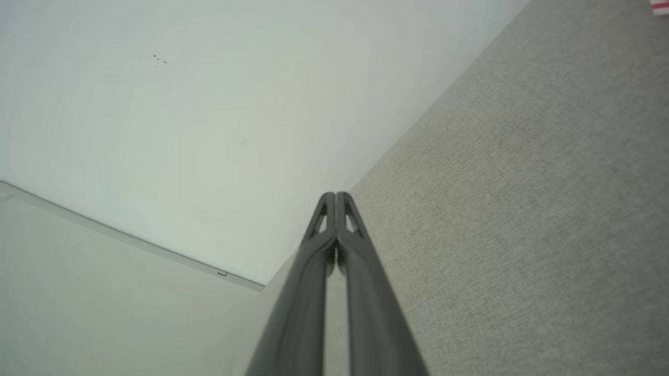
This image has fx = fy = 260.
(1) closer one? point (418, 61) / point (91, 328)
Solution: Point (418, 61)
(2) please estimate depth for point (616, 99)
Solution: 16.8 centimeters
(3) Given point (97, 83) and point (525, 102), return the one farther from the camera.
Solution: Point (97, 83)
(4) In the actual world, point (616, 99) is how far from point (181, 201)?
Solution: 99.2 centimeters
(5) If I'm looking through this camera, how far away is point (181, 201)?
Solution: 85.0 centimeters
(6) Point (577, 172) is how far from the camera?
Solution: 17.0 centimeters
(7) how far away is point (525, 102) from point (91, 328)
Solution: 123.4 centimeters
